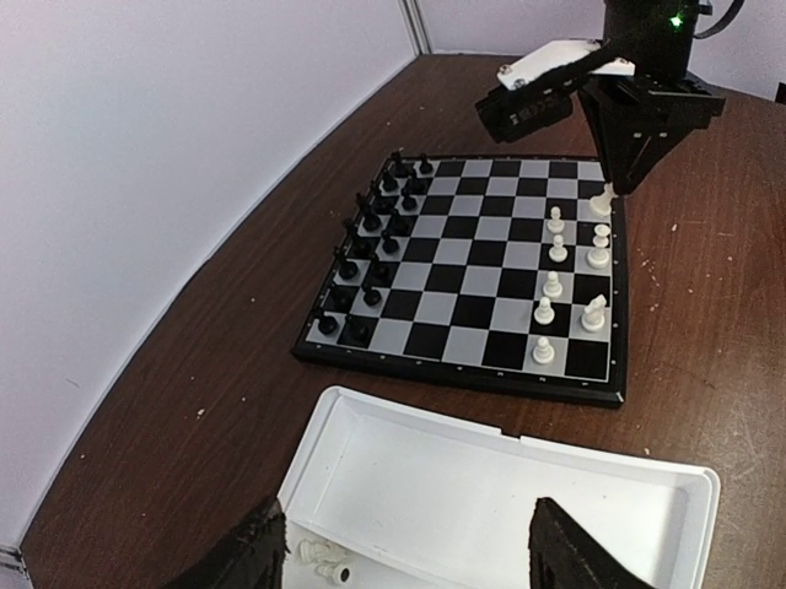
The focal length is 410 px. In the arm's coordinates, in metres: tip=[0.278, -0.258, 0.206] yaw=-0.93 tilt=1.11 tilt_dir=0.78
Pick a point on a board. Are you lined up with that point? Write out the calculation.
Board: pixel (451, 324)
Where the gripper would land, going straight down: (489, 556)
Offset right in the image ≈ -0.014 m
Offset up in the image ≈ 0.180 m
Image right, in the arm's axes = (cos(yaw), sin(yaw)) = (cos(-0.93), sin(-0.93)) = (0.598, -0.802)
Image up, in the arm's axes = (-sin(yaw), cos(yaw)) = (0.802, 0.598)
Move = offset right × image right + offset up × image up = -0.014 × (0.598, -0.802) + 0.180 × (0.802, 0.598) = (0.136, 0.119) m
Target = tip + move = (0.278, -0.258) + (0.136, 0.119) = (0.414, -0.139) m
Length of the move = √(0.136² + 0.119²) = 0.181 m
Lined up (within 0.02 m)? 0.181 ≥ 0.02, so no
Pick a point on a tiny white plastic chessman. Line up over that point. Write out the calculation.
Tiny white plastic chessman: pixel (544, 313)
Where the gripper would land, going straight down: (489, 556)
Offset right in the image ≈ 0.062 m
Offset up in the image ≈ 0.171 m
Image right, in the arm's axes = (cos(yaw), sin(yaw)) = (cos(-0.93), sin(-0.93)) = (0.598, -0.802)
Image up, in the arm's axes = (-sin(yaw), cos(yaw)) = (0.802, 0.598)
Move = offset right × image right + offset up × image up = 0.062 × (0.598, -0.802) + 0.171 × (0.802, 0.598) = (0.174, 0.053) m
Target = tip + move = (0.278, -0.258) + (0.174, 0.053) = (0.452, -0.205) m
Length of the move = √(0.174² + 0.053²) = 0.182 m
Already lined up (within 0.02 m)? 0.182 ≥ 0.02, so no
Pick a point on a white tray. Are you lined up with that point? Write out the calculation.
White tray: pixel (426, 493)
Where the gripper would land, going straight down: (489, 556)
Offset right in the image ≈ -0.041 m
Offset up in the image ≈ 0.048 m
Image right, in the arm's axes = (cos(yaw), sin(yaw)) = (cos(-0.93), sin(-0.93)) = (0.598, -0.802)
Image up, in the arm's axes = (-sin(yaw), cos(yaw)) = (0.802, 0.598)
Move = offset right × image right + offset up × image up = -0.041 × (0.598, -0.802) + 0.048 × (0.802, 0.598) = (0.014, 0.062) m
Target = tip + move = (0.278, -0.258) + (0.014, 0.062) = (0.292, -0.196) m
Length of the move = √(0.014² + 0.062²) = 0.064 m
Lined up (within 0.02 m)? 0.064 ≥ 0.02, so no
